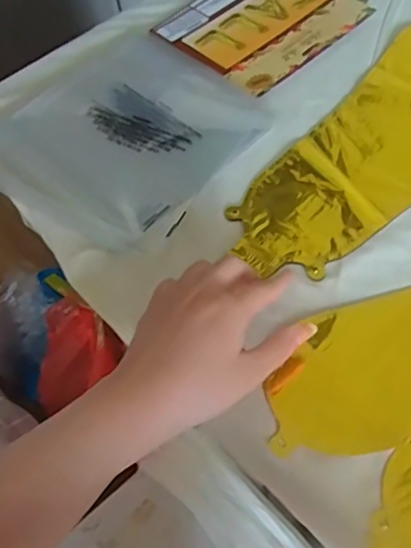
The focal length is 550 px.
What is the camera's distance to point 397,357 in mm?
406

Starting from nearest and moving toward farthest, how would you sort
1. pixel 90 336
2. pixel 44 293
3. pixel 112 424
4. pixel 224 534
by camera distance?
pixel 112 424 → pixel 224 534 → pixel 90 336 → pixel 44 293

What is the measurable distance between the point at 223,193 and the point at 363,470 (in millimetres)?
255

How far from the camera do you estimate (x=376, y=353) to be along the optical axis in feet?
1.339

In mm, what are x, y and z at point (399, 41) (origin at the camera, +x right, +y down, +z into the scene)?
(213, -255, 588)

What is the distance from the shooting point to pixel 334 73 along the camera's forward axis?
1.859ft

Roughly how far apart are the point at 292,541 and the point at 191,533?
107 mm

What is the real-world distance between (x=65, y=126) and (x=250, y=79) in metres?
0.194

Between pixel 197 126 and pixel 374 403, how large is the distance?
303mm

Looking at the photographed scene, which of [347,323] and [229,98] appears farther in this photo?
[229,98]

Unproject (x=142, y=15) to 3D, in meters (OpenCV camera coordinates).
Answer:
(-0.072, -0.297, 0.633)

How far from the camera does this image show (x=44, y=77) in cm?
60.3

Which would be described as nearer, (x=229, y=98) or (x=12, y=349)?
(x=229, y=98)

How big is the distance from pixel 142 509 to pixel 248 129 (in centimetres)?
40.0

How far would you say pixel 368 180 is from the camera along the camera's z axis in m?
0.491

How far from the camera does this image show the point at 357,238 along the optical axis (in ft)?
1.505

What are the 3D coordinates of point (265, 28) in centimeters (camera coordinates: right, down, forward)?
(6.8, -27.6, 61.3)

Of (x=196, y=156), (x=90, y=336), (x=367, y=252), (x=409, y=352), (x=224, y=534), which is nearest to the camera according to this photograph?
(x=409, y=352)

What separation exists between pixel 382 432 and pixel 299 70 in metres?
0.380

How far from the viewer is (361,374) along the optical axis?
40.0cm

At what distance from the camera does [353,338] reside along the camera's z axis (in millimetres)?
415

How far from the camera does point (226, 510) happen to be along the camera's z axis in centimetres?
57.0

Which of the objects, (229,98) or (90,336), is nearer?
(229,98)
